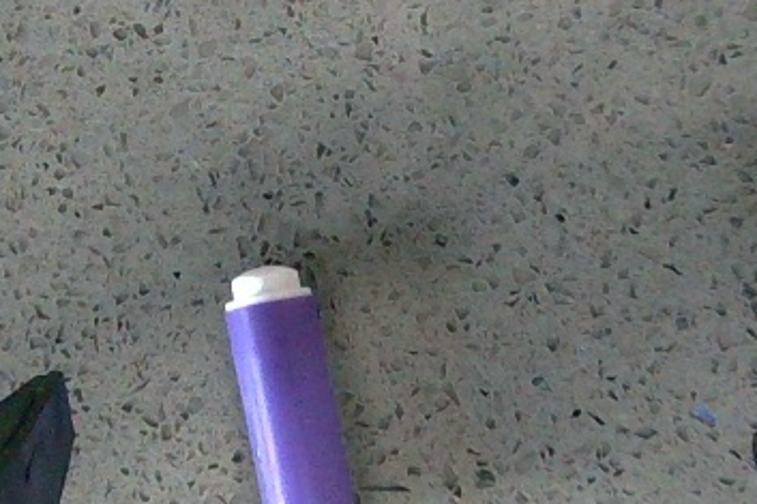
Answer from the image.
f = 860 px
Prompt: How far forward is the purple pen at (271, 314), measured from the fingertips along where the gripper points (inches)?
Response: approximately 1.5 inches

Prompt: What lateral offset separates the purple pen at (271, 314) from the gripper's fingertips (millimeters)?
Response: left: 18 millimeters

